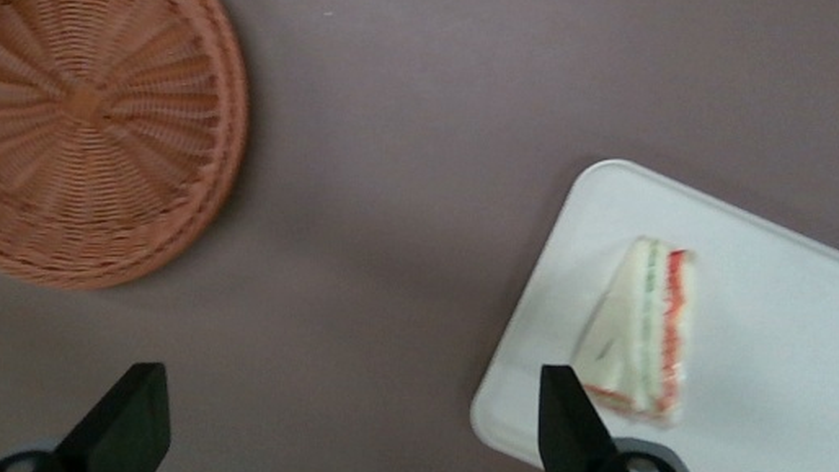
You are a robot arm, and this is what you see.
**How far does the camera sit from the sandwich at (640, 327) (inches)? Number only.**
20.6

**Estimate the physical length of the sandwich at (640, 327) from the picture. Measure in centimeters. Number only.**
15.0

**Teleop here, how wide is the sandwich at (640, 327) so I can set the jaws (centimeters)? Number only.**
7.9

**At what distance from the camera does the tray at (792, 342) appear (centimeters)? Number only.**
51.7

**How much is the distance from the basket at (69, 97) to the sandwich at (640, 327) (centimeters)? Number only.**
51.4

